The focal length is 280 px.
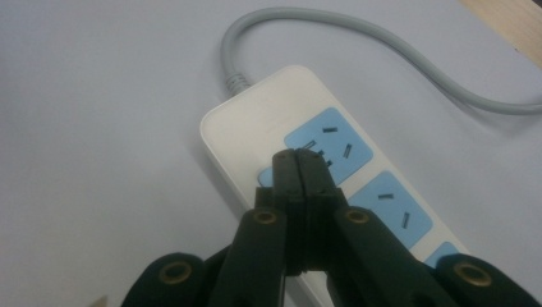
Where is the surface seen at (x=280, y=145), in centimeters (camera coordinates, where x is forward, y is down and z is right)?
(13.8, -0.4, 0.5)

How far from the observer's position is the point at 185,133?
16.6cm

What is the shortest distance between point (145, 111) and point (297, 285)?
0.433 feet

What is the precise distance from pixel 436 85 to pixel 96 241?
0.766 feet

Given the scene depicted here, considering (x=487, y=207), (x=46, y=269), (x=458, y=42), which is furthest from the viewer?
(x=458, y=42)

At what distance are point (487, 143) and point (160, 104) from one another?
0.21 m

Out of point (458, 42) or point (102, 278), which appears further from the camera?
point (458, 42)

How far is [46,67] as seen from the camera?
17.1 centimetres

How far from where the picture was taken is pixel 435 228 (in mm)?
131

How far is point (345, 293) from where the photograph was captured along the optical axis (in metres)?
0.07

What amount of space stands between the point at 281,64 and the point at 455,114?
4.88 inches

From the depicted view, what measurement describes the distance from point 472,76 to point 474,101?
1.18 inches

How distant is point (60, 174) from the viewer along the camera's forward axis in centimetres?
15.1

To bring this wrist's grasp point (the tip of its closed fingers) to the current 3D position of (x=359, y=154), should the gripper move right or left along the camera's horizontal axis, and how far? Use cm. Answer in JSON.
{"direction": "right", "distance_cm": 3.6}

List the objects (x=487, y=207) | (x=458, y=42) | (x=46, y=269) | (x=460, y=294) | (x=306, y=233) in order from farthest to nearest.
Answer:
(x=458, y=42), (x=487, y=207), (x=46, y=269), (x=306, y=233), (x=460, y=294)

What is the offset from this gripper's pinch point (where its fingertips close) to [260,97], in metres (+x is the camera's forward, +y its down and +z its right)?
(0.034, -0.036, -0.014)

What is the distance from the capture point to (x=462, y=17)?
0.22 m

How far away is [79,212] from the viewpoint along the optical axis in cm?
14.6

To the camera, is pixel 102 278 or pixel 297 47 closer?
pixel 102 278

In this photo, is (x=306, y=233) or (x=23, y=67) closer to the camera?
(x=306, y=233)

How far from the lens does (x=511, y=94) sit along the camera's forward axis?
7.85 inches

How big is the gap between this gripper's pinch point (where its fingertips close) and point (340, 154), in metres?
0.04

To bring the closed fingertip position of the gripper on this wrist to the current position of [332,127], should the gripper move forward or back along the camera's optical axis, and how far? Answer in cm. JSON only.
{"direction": "forward", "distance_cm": 3.1}

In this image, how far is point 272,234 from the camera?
64 mm

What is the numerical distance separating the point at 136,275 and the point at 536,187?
0.24 m

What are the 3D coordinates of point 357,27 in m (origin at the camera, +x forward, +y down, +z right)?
(0.204, -0.093, 0.064)

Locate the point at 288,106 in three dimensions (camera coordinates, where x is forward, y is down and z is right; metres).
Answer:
(0.145, -0.024, 0.009)
